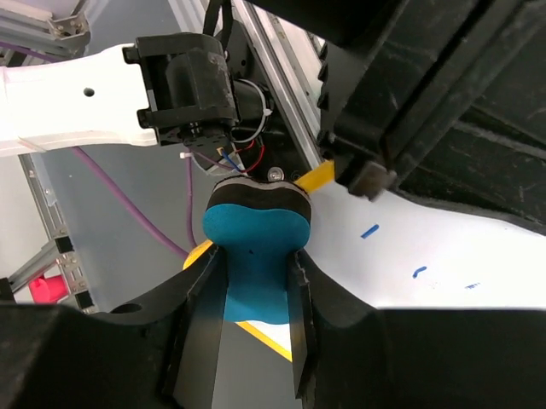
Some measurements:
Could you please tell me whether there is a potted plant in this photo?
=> No, there is no potted plant in this photo.
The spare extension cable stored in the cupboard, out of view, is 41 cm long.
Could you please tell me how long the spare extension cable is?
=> It is 41 cm long.
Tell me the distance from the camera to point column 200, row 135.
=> about 257 mm
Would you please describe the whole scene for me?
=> A dark gripper holds a teal object with a dark top over a grey and white work surface. Around it are a white and black robotic part, some cables, metal framing and a large black mechanical part at the upper right.
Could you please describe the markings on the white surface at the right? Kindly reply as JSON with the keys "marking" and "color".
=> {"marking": "short dashes", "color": "blue"}
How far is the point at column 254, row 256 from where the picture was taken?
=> about 130 mm
